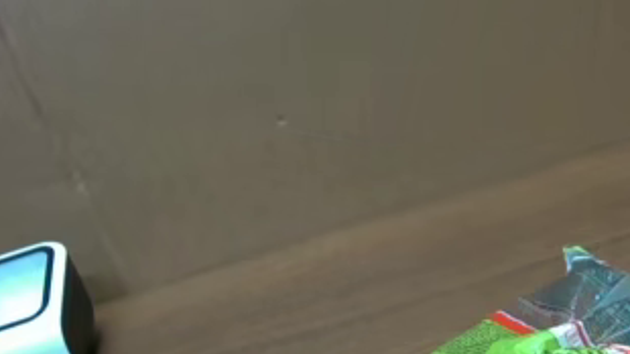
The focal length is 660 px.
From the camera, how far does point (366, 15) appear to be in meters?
0.581

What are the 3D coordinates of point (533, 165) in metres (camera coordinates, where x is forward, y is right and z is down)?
(0.634, 0.214, -0.011)

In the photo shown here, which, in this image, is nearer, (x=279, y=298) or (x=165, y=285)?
(x=279, y=298)

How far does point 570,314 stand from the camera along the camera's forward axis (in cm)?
34.0

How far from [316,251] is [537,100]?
0.824 feet

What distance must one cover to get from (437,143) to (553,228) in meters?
0.149

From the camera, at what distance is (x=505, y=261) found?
493mm

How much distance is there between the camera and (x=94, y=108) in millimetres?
592

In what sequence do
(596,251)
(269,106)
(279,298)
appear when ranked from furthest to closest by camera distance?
1. (269,106)
2. (279,298)
3. (596,251)

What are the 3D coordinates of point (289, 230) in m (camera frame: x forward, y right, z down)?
(0.640, -0.023, 0.053)

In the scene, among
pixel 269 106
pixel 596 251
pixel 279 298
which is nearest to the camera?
pixel 596 251

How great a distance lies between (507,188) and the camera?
61.7 centimetres

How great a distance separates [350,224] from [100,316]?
0.817ft

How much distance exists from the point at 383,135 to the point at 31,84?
0.306 metres

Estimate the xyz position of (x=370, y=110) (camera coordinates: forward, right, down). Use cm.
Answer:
(60.7, 5.2, -5.9)

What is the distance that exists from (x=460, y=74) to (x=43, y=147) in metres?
0.375

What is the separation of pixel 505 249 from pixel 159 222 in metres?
0.319

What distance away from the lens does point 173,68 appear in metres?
0.584

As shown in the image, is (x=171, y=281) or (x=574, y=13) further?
(x=171, y=281)

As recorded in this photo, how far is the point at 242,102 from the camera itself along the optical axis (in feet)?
1.960

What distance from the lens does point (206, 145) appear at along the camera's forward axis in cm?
60.8

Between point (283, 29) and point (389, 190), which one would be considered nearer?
point (283, 29)

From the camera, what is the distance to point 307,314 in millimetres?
508
